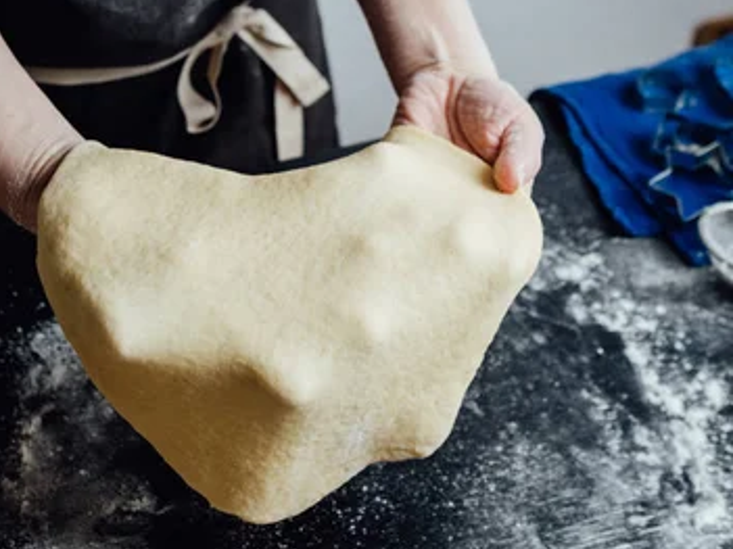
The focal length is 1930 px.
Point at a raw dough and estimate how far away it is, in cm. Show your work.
Location: (285, 307)
Endpoints: (59, 312), (514, 295)
Apparent size = sqrt((514 - 59)^2 + (312 - 295)^2) = 455 px
Real size ≈ 28.0 cm
Depth = focal length * real size / apparent size = 1930 * 28.0 / 455 = 118.8 cm
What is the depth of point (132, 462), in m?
1.342
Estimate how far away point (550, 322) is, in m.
1.460
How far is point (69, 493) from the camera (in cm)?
132.4
